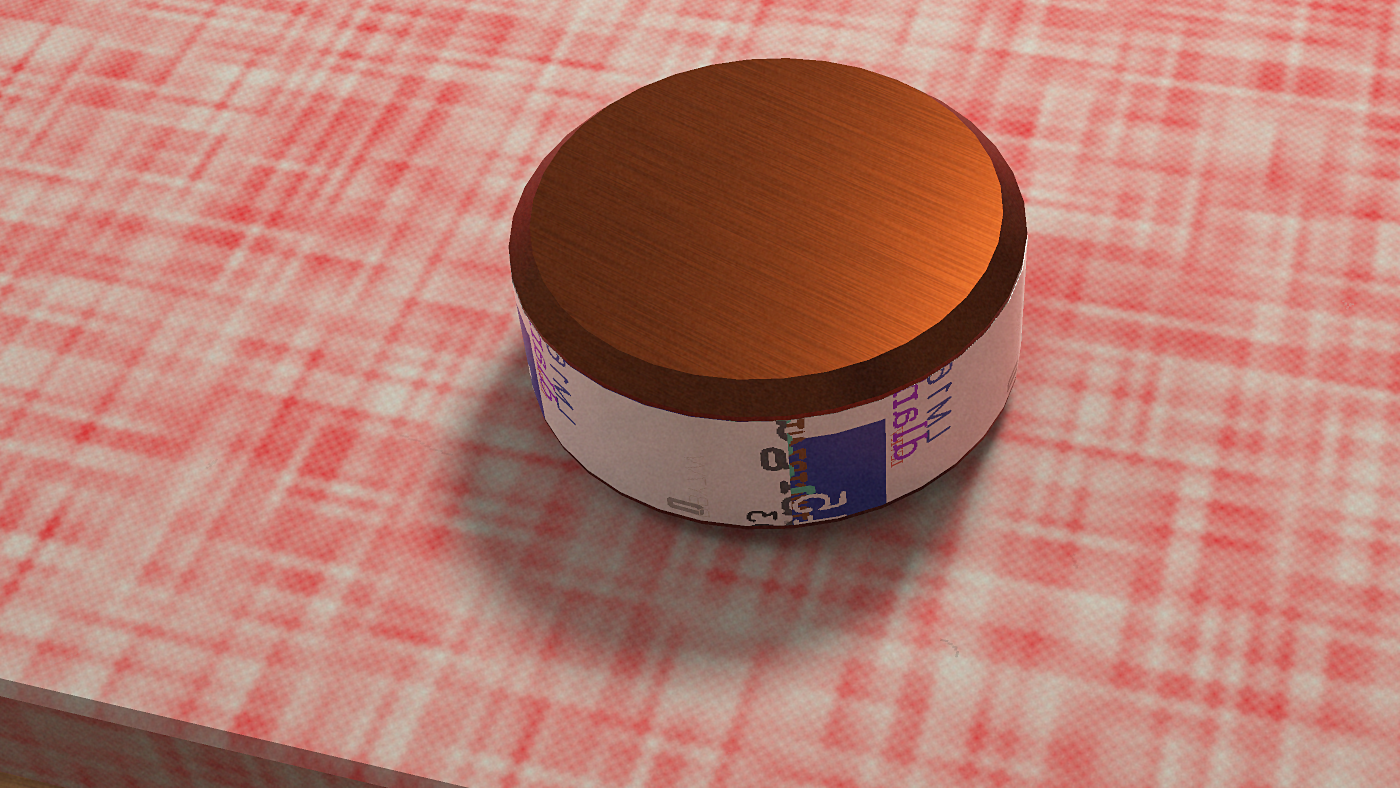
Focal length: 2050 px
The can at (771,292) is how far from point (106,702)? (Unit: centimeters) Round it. Roughly 12 centimetres.
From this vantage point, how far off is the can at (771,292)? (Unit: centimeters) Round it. Roughly 32 centimetres.
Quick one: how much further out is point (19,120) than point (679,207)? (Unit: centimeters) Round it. Roughly 8 centimetres.
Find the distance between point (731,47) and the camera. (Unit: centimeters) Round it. Roughly 42 centimetres.
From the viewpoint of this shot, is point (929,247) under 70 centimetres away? Yes.
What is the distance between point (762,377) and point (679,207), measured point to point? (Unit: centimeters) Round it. Roughly 4 centimetres.
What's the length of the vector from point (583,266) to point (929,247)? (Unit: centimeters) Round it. Roughly 6 centimetres.
